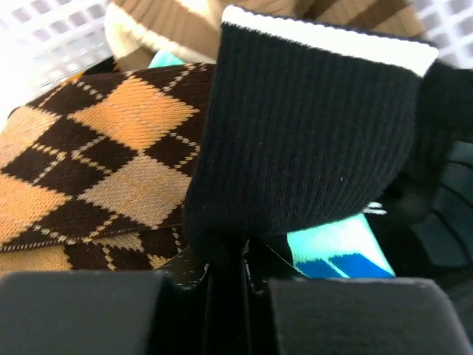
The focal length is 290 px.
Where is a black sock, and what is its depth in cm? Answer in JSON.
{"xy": [310, 126], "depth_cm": 8.4}
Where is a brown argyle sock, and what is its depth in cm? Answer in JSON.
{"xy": [103, 148], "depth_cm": 12.6}
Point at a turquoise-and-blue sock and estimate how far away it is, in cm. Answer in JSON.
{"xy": [332, 248], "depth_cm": 11.1}
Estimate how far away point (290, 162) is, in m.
0.09
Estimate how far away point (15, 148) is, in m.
0.13
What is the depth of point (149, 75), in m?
0.13
